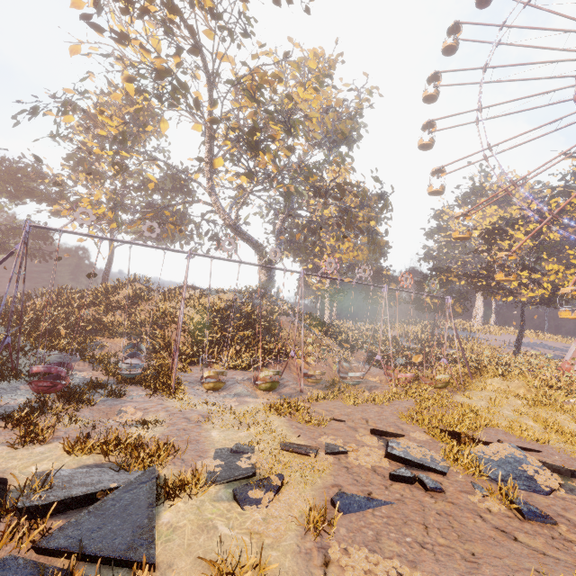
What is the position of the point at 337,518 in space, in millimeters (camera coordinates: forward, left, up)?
(5223, -889, -4186)

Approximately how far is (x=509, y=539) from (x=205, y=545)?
583cm

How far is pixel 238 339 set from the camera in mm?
20344

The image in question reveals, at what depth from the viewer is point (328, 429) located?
10.0 meters

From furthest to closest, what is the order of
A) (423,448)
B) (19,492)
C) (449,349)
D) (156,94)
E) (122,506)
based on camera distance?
(449,349) → (156,94) → (423,448) → (19,492) → (122,506)

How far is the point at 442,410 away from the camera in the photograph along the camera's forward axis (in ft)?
43.2

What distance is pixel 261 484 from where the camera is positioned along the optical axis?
20.4 ft

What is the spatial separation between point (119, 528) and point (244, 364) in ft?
42.0

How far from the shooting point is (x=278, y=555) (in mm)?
4703

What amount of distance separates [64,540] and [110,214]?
24.6 metres

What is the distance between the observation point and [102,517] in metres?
4.65

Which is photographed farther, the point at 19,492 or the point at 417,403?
the point at 417,403

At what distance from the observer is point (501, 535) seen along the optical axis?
5.75 metres

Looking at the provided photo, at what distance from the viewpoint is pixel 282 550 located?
4.82 metres

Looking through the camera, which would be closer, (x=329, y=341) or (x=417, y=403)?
(x=417, y=403)

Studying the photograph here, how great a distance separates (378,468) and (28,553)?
7284 millimetres

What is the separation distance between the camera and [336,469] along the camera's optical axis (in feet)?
24.7

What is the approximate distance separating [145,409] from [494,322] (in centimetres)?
9290

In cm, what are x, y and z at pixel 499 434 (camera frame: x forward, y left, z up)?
(1152, -844, -585)

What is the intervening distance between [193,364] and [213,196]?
14756 millimetres

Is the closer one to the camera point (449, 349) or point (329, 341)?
point (329, 341)

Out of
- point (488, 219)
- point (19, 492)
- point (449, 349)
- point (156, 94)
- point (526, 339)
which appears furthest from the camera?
point (488, 219)

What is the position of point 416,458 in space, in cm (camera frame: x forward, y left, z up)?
(833, -371, -493)
